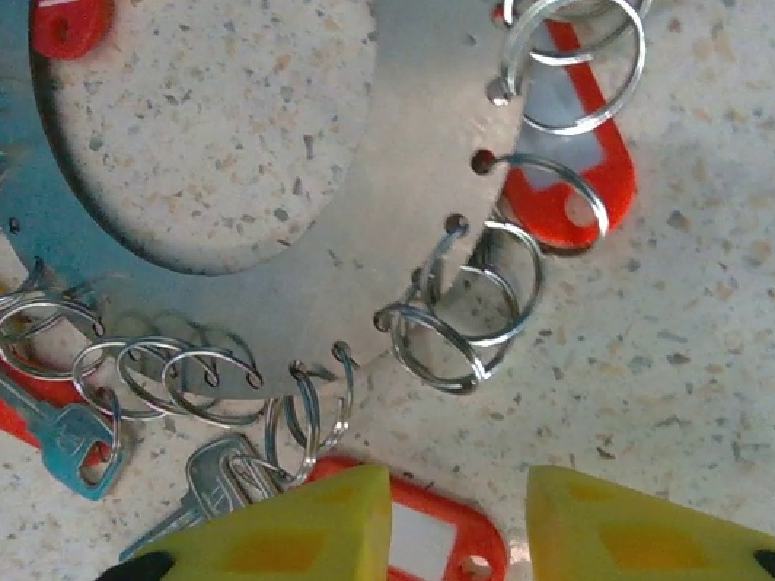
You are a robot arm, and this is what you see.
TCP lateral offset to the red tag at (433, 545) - 0.5 centimeters to the left
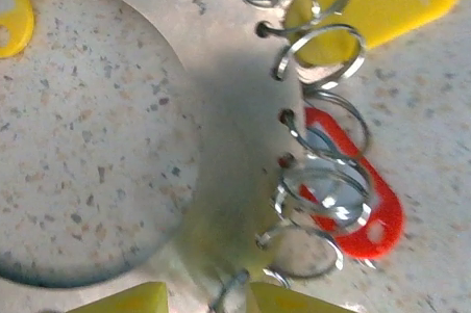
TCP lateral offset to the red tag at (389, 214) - 5.2 centimeters to the right
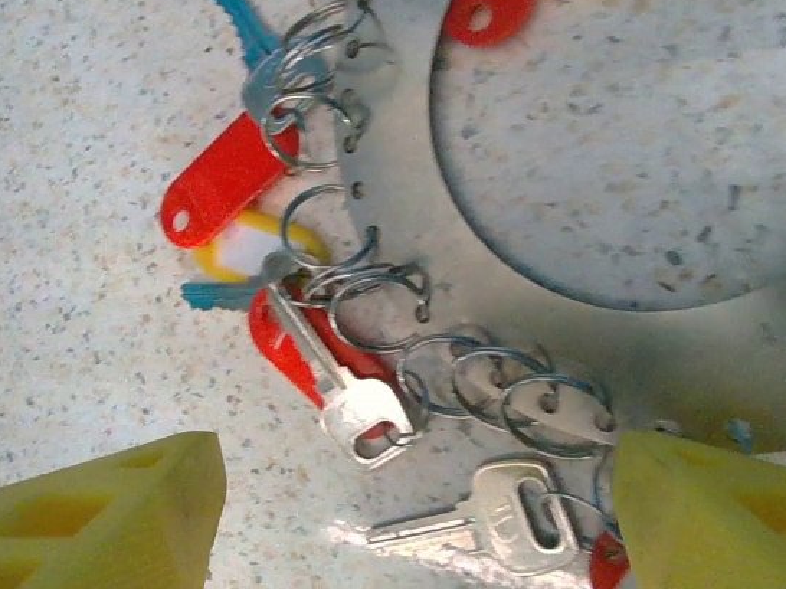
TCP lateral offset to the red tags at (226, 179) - 5.1 centimeters to the left
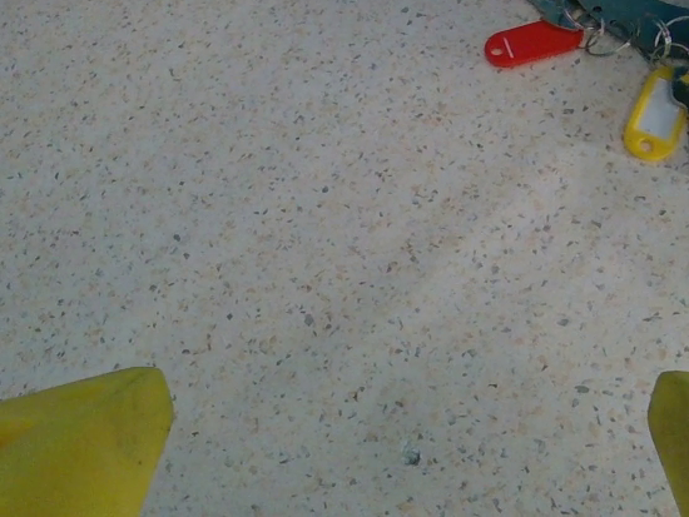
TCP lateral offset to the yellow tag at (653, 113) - 11.0 centimeters to the right
